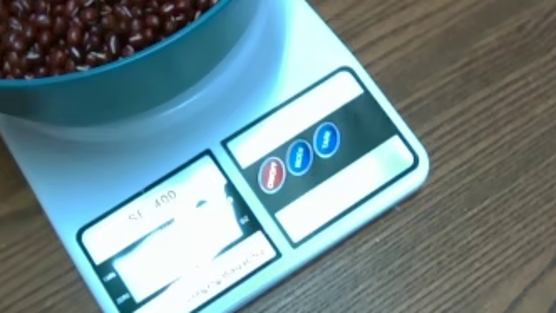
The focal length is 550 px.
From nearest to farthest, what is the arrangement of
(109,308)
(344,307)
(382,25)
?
(109,308) < (344,307) < (382,25)

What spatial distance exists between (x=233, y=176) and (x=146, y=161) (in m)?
0.038

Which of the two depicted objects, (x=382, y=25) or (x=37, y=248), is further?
(x=382, y=25)

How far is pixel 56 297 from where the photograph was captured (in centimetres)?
22.7

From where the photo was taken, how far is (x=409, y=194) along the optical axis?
0.787 ft

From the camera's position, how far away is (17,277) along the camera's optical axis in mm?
230

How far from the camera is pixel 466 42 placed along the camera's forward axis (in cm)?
28.6

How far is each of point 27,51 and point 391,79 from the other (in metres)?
0.167

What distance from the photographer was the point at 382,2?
29.5 cm

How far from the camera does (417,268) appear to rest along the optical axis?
23.8 centimetres

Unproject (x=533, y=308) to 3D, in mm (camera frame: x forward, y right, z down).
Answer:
(233, 107, 64)

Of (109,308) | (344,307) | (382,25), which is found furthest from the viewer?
(382,25)

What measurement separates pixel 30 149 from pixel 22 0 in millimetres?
62

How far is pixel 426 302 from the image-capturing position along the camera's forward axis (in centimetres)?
23.2

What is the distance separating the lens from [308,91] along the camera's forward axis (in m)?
0.248

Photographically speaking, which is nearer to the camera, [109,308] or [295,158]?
[109,308]

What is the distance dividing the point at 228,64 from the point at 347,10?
80 millimetres

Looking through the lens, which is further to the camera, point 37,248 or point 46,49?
point 37,248

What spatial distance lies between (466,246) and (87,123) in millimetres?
167

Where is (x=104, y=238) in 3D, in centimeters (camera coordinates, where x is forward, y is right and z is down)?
(22.0, -7.2, 3.4)

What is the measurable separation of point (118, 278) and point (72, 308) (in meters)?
0.032

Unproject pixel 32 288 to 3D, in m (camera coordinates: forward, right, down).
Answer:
(0.228, -0.109, 0.059)

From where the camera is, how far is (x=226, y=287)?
0.712ft
